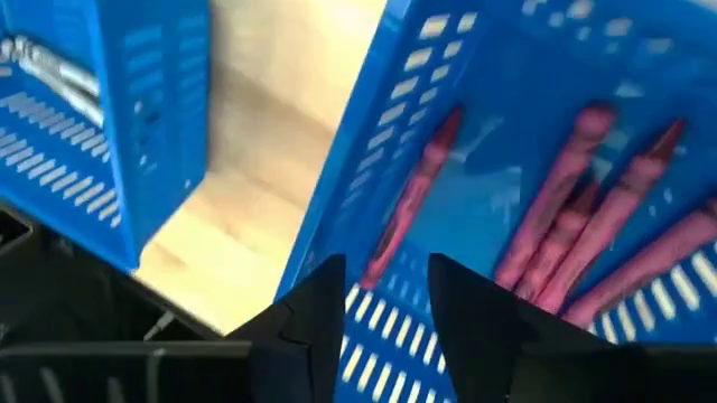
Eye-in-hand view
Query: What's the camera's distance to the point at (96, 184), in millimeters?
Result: It's about 169 mm away.
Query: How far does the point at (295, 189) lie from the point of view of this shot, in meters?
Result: 0.17 m.
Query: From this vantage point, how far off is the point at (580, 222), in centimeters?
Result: Maybe 12 cm.
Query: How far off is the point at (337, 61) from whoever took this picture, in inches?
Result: I'd say 5 in.
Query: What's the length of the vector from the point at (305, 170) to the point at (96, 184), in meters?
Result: My estimate is 0.10 m.
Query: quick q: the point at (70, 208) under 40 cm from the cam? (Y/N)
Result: Y
